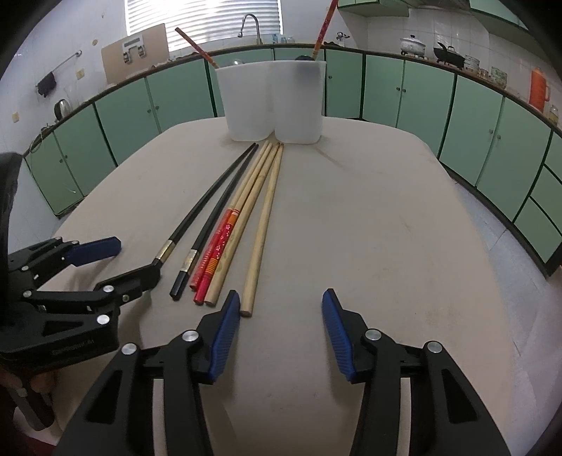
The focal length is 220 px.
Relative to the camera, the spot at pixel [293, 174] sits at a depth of 23 cm.
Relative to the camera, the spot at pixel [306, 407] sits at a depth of 8 cm.
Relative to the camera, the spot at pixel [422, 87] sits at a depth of 101 cm.
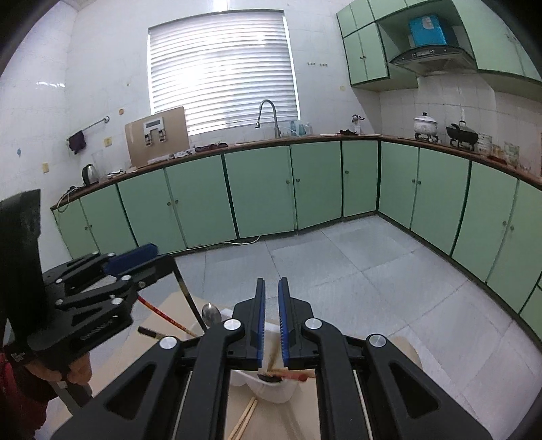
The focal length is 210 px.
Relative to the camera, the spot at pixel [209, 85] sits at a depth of 156 cm.
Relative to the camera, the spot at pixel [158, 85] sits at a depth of 142 cm.
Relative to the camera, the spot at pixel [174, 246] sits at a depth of 157 cm.
